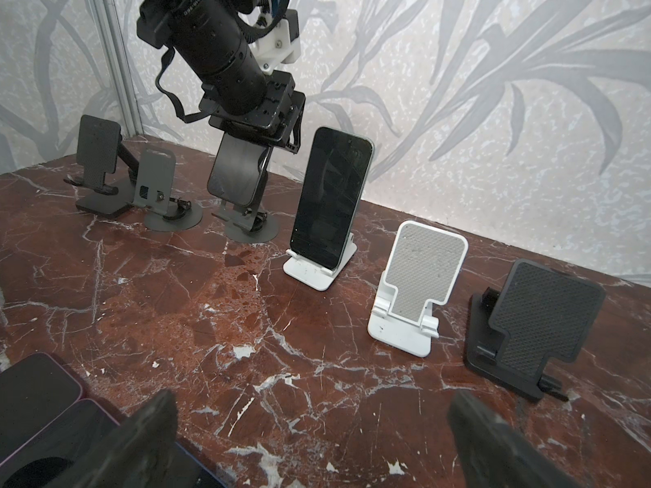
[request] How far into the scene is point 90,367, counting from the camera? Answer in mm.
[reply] 232 millimeters.
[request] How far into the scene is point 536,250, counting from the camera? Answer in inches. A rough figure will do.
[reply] 21 inches.
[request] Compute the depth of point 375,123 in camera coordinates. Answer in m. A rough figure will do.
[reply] 0.52 meters.
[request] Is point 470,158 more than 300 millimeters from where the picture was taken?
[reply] Yes.
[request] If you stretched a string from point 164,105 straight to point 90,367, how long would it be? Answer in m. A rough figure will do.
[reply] 0.62 meters.
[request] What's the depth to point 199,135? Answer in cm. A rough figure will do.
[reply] 66 centimeters.
